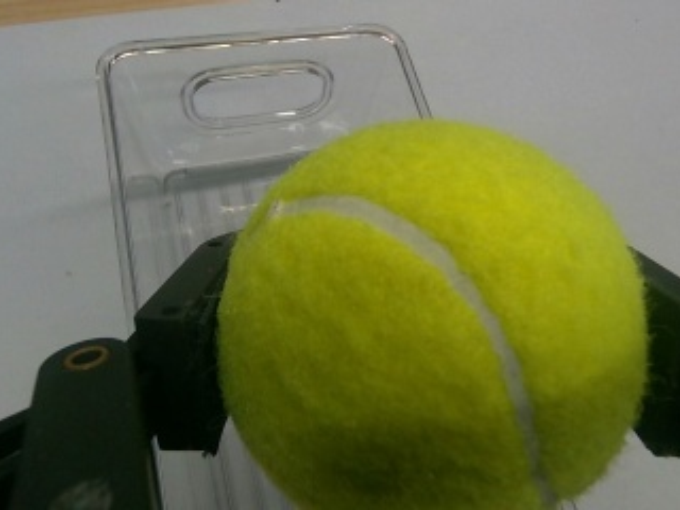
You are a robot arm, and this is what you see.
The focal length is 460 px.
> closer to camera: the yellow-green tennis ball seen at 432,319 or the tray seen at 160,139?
The yellow-green tennis ball
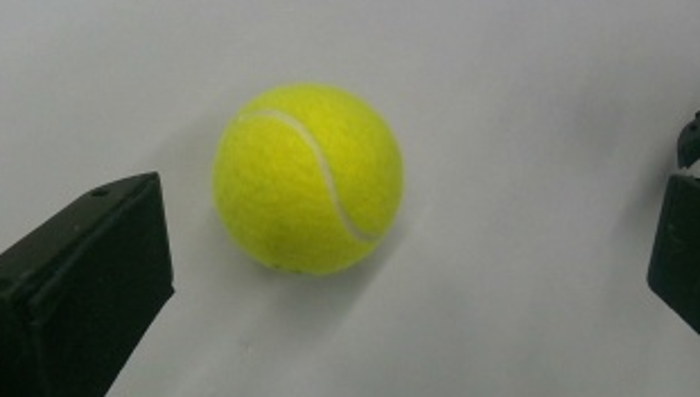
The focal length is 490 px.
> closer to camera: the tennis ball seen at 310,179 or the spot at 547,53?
The tennis ball seen at 310,179
